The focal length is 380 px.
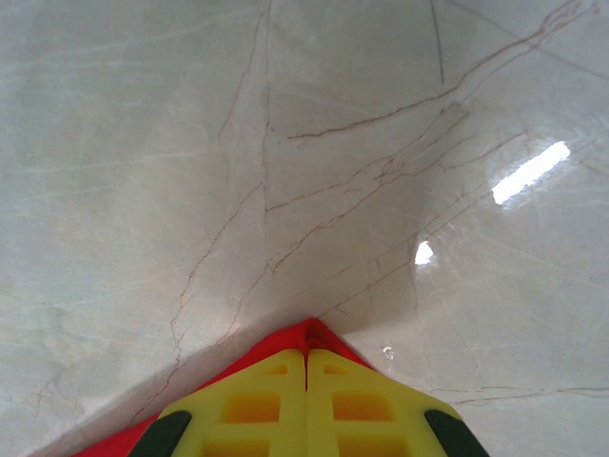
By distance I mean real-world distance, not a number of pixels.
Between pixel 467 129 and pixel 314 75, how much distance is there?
0.03 metres

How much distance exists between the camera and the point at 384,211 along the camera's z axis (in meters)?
0.07

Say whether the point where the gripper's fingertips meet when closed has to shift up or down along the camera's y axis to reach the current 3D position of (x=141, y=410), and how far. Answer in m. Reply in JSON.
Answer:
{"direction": "down", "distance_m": 0.031}

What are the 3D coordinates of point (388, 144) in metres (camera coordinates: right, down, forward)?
(0.016, -0.015, 0.067)

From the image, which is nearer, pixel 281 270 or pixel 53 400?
pixel 281 270

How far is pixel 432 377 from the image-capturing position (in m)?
0.10

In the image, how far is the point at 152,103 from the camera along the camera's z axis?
0.231 ft

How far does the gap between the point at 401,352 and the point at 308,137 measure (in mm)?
60

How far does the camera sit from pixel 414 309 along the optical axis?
0.09 meters

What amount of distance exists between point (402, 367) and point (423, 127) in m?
0.06

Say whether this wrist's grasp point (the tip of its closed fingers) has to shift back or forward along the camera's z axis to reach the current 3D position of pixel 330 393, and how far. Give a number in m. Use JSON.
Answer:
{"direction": "back", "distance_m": 0.023}

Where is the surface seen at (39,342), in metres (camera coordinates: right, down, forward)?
(-0.086, 0.037, 0.122)

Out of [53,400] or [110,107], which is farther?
[53,400]

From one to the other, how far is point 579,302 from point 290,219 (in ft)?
0.21

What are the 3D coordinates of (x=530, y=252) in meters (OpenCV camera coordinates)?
(0.046, 0.005, 0.074)

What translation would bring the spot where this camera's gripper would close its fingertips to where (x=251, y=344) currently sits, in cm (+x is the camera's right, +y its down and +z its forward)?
(-1.5, -0.3, 1.1)

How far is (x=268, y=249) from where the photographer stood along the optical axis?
8.5 centimetres

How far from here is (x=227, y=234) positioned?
0.08 metres

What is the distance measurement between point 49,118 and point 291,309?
0.223 feet

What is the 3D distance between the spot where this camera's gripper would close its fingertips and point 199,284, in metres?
0.03

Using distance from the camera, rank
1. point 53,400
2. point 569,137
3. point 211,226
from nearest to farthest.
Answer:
point 569,137 → point 211,226 → point 53,400

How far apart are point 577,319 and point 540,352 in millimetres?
12

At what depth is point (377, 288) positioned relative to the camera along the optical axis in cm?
8.6

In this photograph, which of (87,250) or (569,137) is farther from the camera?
(87,250)

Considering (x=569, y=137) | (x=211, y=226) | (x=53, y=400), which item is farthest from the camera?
(x=53, y=400)

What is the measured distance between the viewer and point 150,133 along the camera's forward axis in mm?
74

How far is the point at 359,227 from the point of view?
0.255 feet
